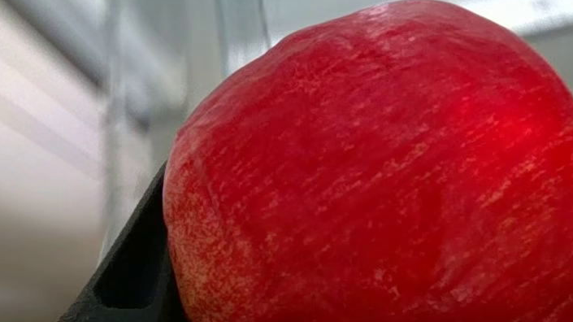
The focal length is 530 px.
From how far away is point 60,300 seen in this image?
2.998ft

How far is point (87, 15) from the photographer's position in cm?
32.0

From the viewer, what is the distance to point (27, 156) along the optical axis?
47.6 cm

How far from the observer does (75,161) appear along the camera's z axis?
50.0cm

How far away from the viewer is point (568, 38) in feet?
1.231

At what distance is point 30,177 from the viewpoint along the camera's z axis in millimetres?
511
